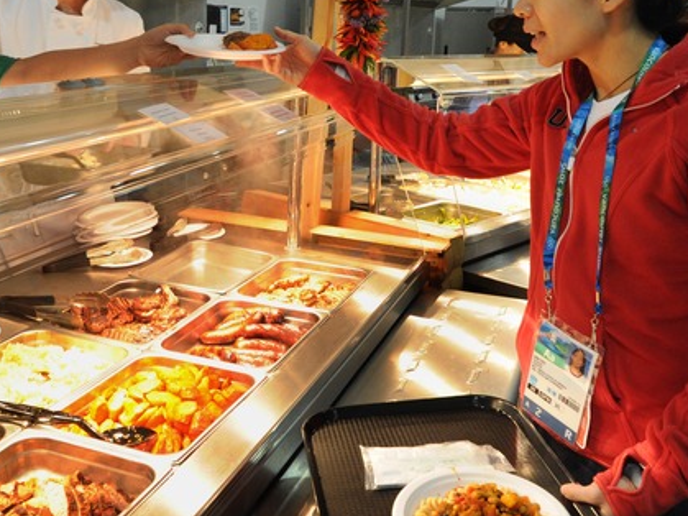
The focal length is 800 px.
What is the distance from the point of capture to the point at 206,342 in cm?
237

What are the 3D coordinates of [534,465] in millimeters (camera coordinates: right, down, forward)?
(380, 419, 1698)

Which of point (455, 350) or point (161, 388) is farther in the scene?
point (455, 350)

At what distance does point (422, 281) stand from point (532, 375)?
118 cm

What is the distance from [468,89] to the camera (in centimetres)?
403

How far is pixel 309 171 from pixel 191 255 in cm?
57

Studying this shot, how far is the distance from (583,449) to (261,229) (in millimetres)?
1601

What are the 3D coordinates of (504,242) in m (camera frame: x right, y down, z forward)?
(0.71, -0.07, 3.72)

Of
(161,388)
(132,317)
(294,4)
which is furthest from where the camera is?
(294,4)

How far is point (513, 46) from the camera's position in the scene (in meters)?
6.21

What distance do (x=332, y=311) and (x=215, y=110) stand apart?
28.1 inches

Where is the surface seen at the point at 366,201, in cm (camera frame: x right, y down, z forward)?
(10, -25, 357)

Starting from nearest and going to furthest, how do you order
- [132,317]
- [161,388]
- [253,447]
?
[253,447] → [161,388] → [132,317]

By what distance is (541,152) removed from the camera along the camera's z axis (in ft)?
6.23

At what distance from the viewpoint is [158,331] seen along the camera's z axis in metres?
2.36

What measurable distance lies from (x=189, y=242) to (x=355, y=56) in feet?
3.11

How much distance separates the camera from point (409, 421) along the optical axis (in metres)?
1.81

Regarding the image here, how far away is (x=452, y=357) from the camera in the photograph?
252cm

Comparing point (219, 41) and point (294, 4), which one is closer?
point (219, 41)

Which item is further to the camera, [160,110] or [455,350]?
[455,350]

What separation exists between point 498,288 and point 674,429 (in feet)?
5.70

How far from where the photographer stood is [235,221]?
9.94ft

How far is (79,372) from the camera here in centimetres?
208
